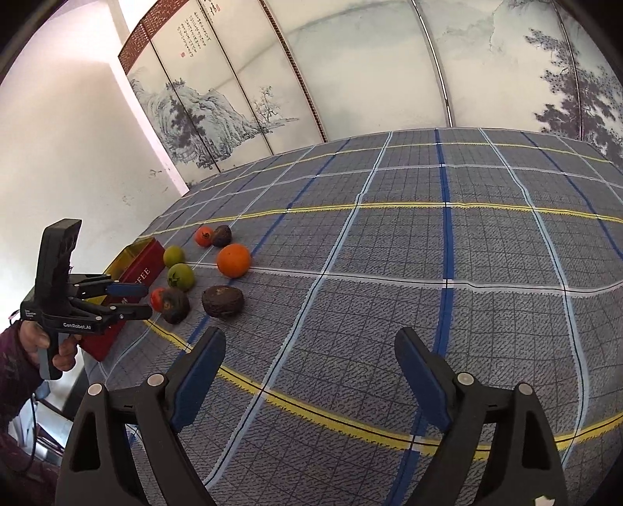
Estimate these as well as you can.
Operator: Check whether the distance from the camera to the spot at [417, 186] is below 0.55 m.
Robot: yes
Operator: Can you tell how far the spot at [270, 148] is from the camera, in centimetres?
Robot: 122.7 cm
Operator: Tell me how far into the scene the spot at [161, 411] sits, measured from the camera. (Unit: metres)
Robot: 0.050 m
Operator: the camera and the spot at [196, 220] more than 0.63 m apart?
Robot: no
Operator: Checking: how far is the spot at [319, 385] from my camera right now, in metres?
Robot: 0.136 m
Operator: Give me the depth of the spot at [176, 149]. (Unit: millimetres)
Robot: 1498 mm
